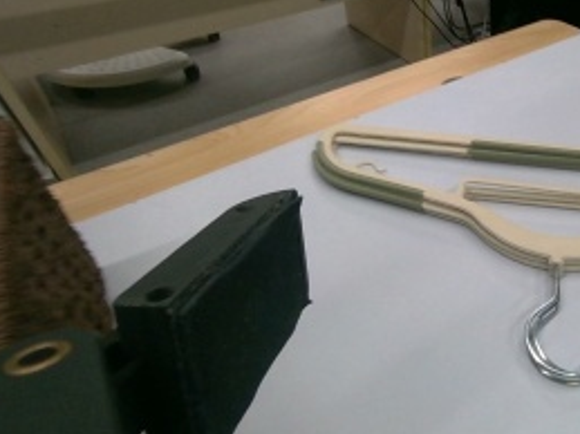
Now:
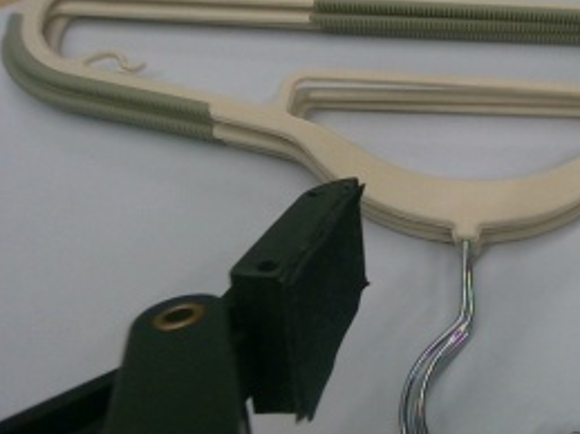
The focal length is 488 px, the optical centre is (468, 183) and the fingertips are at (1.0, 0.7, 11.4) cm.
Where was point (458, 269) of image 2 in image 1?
[550, 281]
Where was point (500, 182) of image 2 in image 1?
[575, 239]
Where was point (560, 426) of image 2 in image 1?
out of view
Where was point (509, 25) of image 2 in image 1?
out of view
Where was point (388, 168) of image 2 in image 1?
[516, 228]
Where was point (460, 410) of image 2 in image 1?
[551, 342]
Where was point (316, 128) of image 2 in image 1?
[478, 206]
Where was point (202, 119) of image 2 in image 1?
[418, 198]
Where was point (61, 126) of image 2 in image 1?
[342, 198]
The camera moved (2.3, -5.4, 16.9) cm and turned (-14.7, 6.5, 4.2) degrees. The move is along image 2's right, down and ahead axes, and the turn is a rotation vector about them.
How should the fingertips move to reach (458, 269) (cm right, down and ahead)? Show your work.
Same point in image 1: (550, 281)
Lens distortion: small
Corrected for the turn = (550, 281) rotated by (14.7, -6.5, -4.2) degrees = (495, 150)
Disparity in y = 150 - 269 = -119 px
Pixels from centre = 150 - 183 = -33 px
Depth = (focal length · move down - pixels from centre · move ahead) / disparity = (488 · (-5.4) - (-33) · 16.9) / (-119) = (-2635.2 - (-557.7)) / (-119) = -2077.5 / (-119) = 17.5 cm
Right of the camera = (x - centre x) · depth / focal length = (458 - 468) · 17.5 / 488 = -0.4 cm
Down from the camera = (y - centre y) · depth / focal length = (269 - 183) · 17.5 / 488 = 3.1 cm
Offset = (right, down, depth) - fingertips = (-0.4, 3.1, 17.5) - (1.0, 0.7, 11.4) = (-1.4, 2.4, 6.1) cm
Would closing now pinch that exact spot? no
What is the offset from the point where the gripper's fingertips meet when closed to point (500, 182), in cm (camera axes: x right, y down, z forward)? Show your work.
Same point in image 1: (575, 239)
Lens distortion: small
Corrected for the turn = (575, 239) rotated by (14.7, -6.5, -4.2) degrees = (517, 107)
Disparity in y = 107 - 182 = -75 px
Pixels from centre = 107 - 183 = -76 px
Depth = (focal length · move down - pixels from centre · move ahead) / disparity = (488 · (-5.4) - (-76) · 16.9) / (-75) = (-2635.2 - (-1284.4)) / (-75) = -1350.8 / (-75) = 18.0 cm
Right of the camera = (x - centre x) · depth / focal length = (500 - 468) · 18.0 / 488 = 1.2 cm
Down from the camera = (y - centre y) · depth / focal length = (182 - 183) · 18.0 / 488 = 0.0 cm
Offset = (right, down, depth) - fingertips = (1.2, 0.0, 18.0) - (1.0, 0.7, 11.4) = (0.2, -0.7, 6.6) cm
Would closing now pinch that exact spot? no
